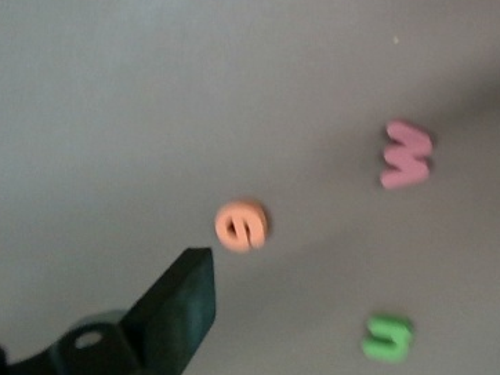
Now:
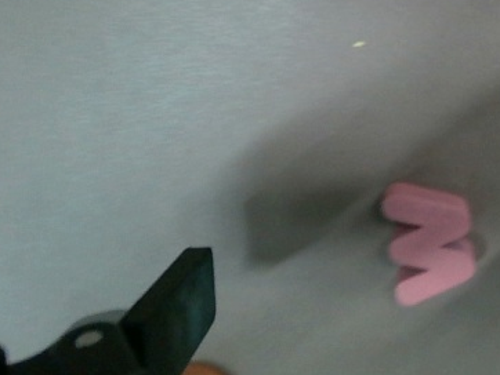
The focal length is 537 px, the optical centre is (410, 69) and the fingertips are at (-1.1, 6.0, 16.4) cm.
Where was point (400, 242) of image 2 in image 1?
[390, 151]
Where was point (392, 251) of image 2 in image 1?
[385, 156]
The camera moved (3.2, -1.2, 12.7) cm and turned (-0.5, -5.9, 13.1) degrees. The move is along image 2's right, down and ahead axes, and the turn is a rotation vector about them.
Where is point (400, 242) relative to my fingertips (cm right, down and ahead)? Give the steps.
Same point in image 1: (390, 151)
Lens distortion: small
Corrected for the turn = (390, 151) rotated by (0.5, 5.9, -13.1) degrees = (464, 143)
Disparity in y = 143 - 242 = -99 px
Pixels from centre = 143 - 69 = 74 px
Depth = (focal length * move down - pixels from centre * move ahead) / disparity = (537 * (-1.2) - 74 * 12.7) / (-99) = (-644.4 - 939.8) / (-99) = -1584.2 / (-99) = 16.0 cm
Right of the camera = (x - centre x) * depth / focal length = (400 - 410) * 16.0 / 537 = -0.3 cm
Down from the camera = (y - centre y) * depth / focal length = (242 - 69) * 16.0 / 537 = 5.2 cm
From the fingertips = (right, down, depth) - fingertips = (-0.3, 5.2, 16.0) - (-1.1, 6.0, 16.4) = (0.8, -0.8, -0.4) cm
Would closing now pinch that exact spot? yes
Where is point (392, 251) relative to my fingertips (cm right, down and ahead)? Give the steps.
Same point in image 1: (385, 156)
Lens distortion: small
Corrected for the turn = (385, 156) rotated by (0.5, 5.9, -13.1) degrees = (460, 149)
Disparity in y = 149 - 251 = -102 px
Pixels from centre = 149 - 69 = 80 px
Depth = (focal length * move down - pixels from centre * move ahead) / disparity = (537 * (-1.2) - 80 * 12.7) / (-102) = (-644.4 - 1016) / (-102) = -1660.4 / (-102) = 16.3 cm
Right of the camera = (x - centre x) * depth / focal length = (392 - 410) * 16.3 / 537 = -0.5 cm
Down from the camera = (y - centre y) * depth / focal length = (251 - 69) * 16.3 / 537 = 5.5 cm
From the fingertips = (right, down, depth) - fingertips = (-0.5, 5.5, 16.3) - (-1.1, 6.0, 16.4) = (0.6, -0.5, -0.1) cm
Would closing now pinch that exact spot? yes
